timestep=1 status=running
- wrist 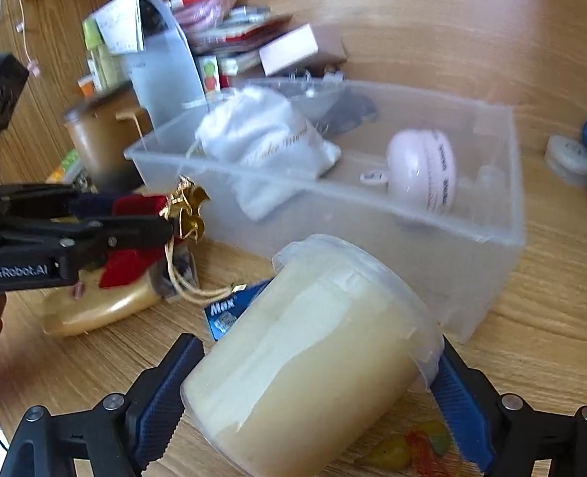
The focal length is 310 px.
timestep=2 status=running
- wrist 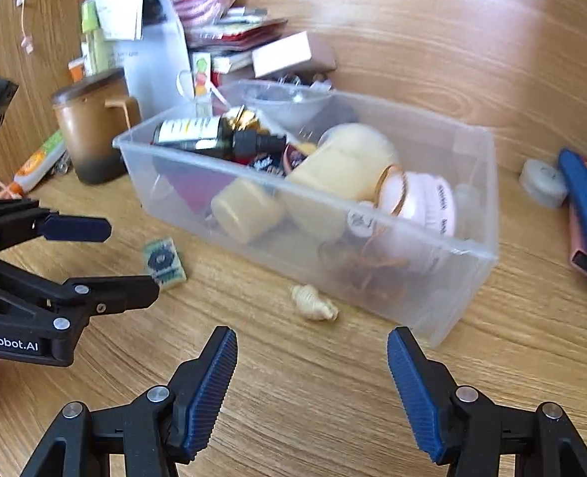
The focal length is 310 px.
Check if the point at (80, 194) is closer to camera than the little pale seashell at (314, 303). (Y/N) N
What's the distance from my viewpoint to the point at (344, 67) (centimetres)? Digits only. 33.7
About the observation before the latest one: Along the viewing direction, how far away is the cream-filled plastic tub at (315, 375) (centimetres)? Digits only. 7.3
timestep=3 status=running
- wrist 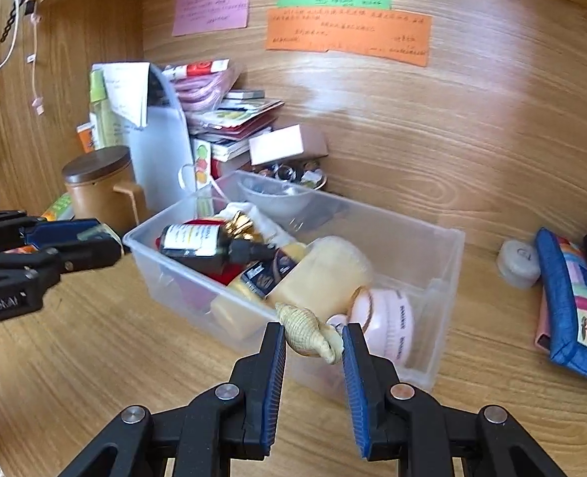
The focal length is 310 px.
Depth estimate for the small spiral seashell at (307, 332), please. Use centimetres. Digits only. 11.7
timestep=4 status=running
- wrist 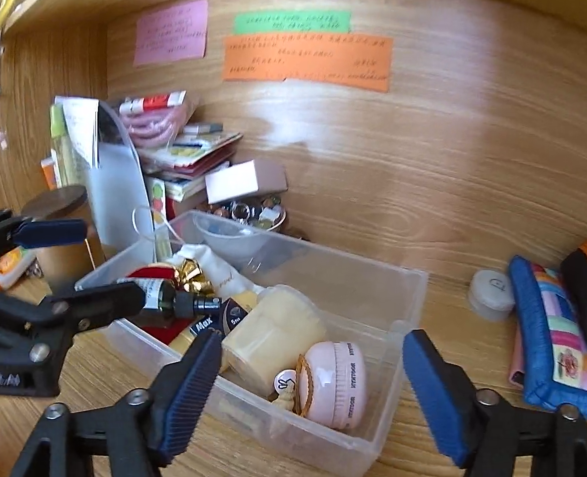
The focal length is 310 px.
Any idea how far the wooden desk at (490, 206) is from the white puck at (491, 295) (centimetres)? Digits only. 10.2
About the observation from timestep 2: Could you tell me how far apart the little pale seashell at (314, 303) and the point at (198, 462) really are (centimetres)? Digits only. 10.5
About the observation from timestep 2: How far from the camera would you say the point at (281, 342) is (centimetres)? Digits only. 16.3
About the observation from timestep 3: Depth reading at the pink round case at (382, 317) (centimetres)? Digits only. 18.4
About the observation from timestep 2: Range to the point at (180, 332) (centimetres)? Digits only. 16.7
